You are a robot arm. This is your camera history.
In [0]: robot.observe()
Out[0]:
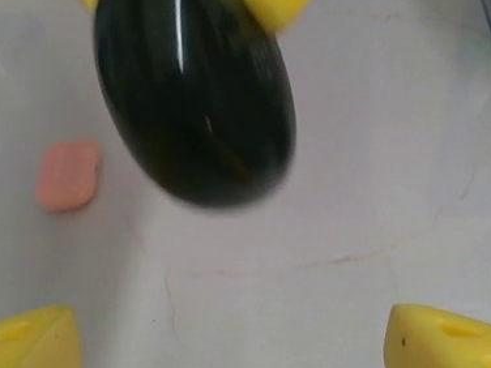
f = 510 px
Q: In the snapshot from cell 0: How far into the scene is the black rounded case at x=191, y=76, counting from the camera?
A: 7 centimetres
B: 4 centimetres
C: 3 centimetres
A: A
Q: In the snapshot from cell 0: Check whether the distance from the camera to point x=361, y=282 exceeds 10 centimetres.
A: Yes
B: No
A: A
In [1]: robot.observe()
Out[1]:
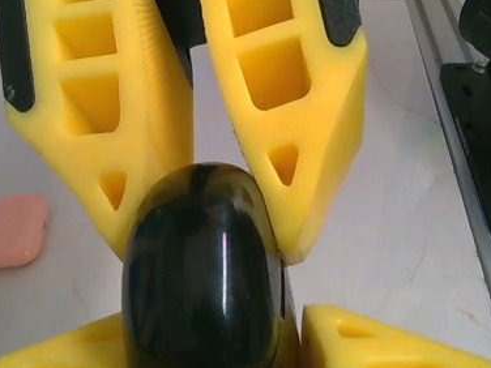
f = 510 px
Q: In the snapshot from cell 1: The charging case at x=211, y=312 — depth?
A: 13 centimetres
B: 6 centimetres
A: B
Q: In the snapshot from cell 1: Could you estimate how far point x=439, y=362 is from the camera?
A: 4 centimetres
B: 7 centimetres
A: B
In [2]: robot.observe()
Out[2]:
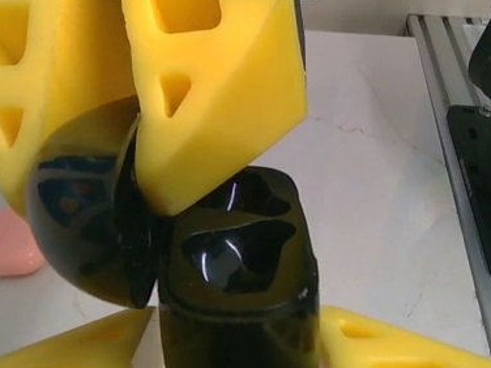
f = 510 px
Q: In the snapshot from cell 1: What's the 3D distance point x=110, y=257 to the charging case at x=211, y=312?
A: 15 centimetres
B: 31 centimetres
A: B
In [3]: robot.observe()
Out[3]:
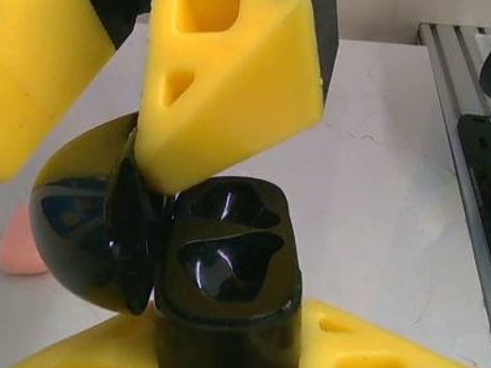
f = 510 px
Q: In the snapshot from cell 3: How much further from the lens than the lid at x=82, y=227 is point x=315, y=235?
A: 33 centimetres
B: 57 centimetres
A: A
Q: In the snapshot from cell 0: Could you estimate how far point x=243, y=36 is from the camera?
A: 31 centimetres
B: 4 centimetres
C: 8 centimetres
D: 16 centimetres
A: C
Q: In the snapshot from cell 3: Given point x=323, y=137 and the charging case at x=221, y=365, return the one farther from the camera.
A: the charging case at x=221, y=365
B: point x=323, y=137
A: B
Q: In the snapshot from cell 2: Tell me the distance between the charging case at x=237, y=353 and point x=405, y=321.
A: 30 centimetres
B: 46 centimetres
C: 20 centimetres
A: A
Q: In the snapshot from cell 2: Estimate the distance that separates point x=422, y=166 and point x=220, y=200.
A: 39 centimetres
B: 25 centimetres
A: A
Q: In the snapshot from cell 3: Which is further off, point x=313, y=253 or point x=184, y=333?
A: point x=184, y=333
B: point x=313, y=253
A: B
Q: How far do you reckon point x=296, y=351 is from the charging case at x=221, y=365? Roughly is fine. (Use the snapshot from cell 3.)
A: 1 centimetre
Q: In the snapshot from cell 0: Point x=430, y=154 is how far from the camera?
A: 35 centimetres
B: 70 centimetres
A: A
